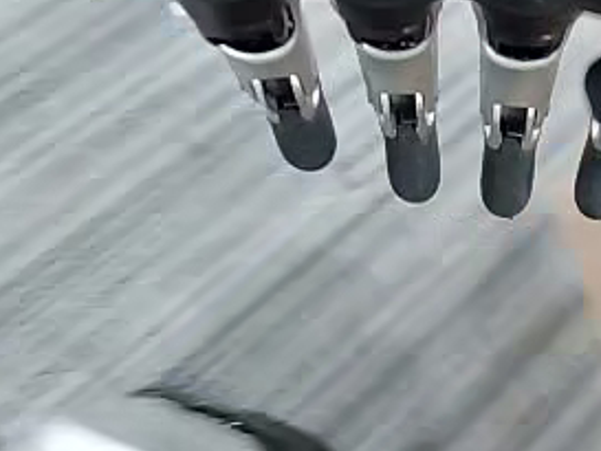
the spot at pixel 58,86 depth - 64cm.
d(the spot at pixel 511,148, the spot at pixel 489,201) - 2cm.
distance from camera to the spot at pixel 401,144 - 18cm.
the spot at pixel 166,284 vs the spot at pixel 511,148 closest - The spot at pixel 511,148.
